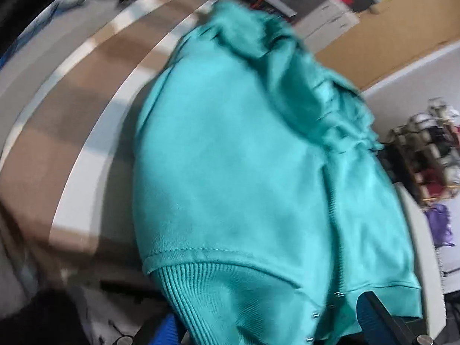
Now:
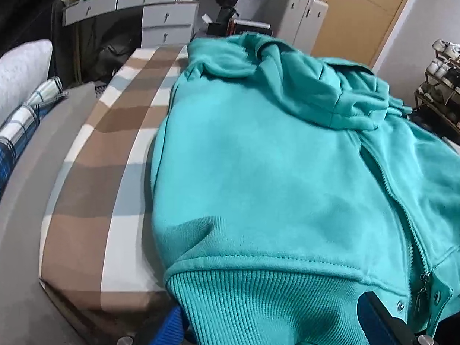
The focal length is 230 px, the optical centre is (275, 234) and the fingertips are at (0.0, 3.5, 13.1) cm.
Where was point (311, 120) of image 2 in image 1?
[292, 123]
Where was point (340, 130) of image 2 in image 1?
[313, 142]
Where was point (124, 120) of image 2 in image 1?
[124, 51]
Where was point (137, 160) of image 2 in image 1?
[123, 98]
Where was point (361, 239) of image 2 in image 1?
[298, 248]
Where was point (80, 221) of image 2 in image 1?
[50, 142]
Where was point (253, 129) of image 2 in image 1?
[240, 111]
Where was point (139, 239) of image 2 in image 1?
[102, 180]
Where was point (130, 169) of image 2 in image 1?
[113, 105]
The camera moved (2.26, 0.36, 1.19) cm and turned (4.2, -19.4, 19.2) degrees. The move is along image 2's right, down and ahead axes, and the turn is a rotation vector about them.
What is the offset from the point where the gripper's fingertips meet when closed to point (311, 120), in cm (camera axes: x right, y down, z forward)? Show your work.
In image 1: (292, 123)
Lens distortion: too large to triangulate
Depth ≈ 28.3 cm
Right of the camera ≈ 5.0 cm
Down from the camera ≈ -15.6 cm
From the fingertips = (right, down, depth) - fingertips = (5.0, -15.6, 28.3) - (0.0, 3.5, 13.1) = (5.0, -19.1, 15.2) cm
Between the fingers? no
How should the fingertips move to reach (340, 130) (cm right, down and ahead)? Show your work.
In image 1: (313, 142)
Lens distortion: too large to triangulate
Depth ≈ 28.9 cm
Right of the camera ≈ 9.2 cm
Down from the camera ≈ -14.6 cm
From the fingertips = (right, down, depth) - fingertips = (9.2, -14.6, 28.9) - (0.0, 3.5, 13.1) = (9.2, -18.1, 15.8) cm
Between the fingers? no
